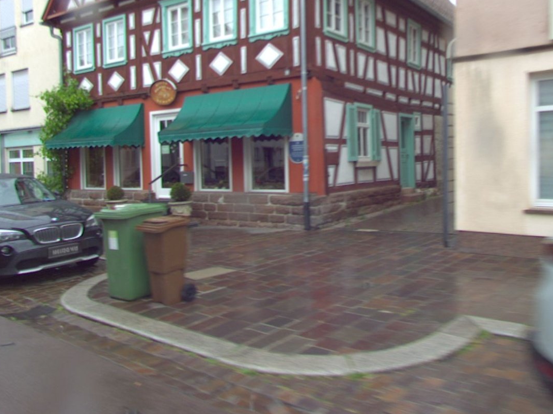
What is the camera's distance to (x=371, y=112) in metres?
12.9

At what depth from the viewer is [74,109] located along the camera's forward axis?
15.8 metres

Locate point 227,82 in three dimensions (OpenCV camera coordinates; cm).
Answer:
(-116, -287, 1212)

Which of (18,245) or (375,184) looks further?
(375,184)

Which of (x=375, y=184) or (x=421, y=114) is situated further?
(x=421, y=114)

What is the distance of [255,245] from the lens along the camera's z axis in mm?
11774

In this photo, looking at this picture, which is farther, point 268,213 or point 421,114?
point 421,114

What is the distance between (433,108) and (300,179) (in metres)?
7.78

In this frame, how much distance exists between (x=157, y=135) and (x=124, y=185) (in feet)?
6.37

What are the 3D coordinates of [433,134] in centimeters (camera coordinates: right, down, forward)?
(518, -232, 1665)

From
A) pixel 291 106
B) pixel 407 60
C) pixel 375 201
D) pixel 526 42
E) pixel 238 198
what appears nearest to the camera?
pixel 526 42

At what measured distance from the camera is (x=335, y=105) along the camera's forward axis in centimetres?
1141

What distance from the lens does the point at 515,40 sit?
6931mm

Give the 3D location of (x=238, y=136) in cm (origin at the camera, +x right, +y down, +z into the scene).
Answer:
(-87, -160, 1202)

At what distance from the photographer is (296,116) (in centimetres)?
1099

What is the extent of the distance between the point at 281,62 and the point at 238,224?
3693 mm

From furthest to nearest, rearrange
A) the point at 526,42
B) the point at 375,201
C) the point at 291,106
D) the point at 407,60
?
the point at 407,60
the point at 375,201
the point at 291,106
the point at 526,42

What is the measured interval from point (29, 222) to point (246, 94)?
19.0 ft

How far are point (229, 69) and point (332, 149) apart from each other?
309cm

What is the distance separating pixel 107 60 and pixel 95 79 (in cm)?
76

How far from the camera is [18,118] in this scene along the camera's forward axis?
63.2 ft

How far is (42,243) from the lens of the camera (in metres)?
7.15

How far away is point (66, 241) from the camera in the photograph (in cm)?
740
